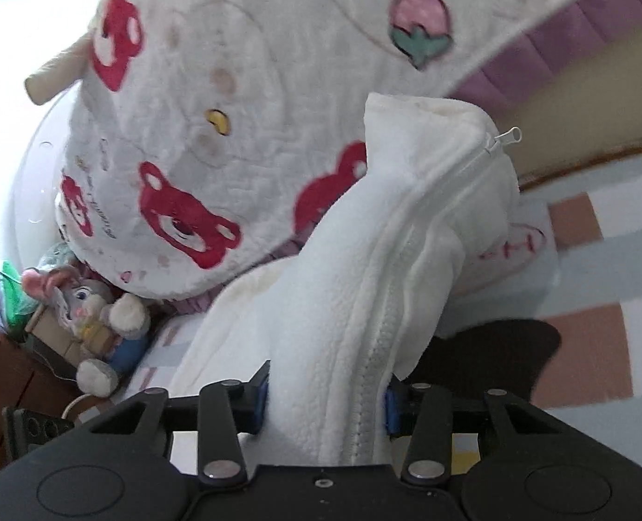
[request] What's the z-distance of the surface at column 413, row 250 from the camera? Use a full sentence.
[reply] The surface at column 413, row 250 sits 12.5 cm from the camera.
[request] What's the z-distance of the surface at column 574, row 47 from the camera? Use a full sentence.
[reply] The surface at column 574, row 47 sits 19.2 cm from the camera.
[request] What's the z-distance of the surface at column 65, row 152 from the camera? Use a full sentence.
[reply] The surface at column 65, row 152 sits 70.1 cm from the camera.
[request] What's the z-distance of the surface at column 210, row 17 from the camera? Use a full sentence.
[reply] The surface at column 210, row 17 sits 31.6 cm from the camera.
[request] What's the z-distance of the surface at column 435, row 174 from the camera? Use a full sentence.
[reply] The surface at column 435, row 174 sits 13.5 cm from the camera.
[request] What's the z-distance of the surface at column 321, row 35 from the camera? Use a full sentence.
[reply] The surface at column 321, row 35 sits 29.7 cm from the camera.
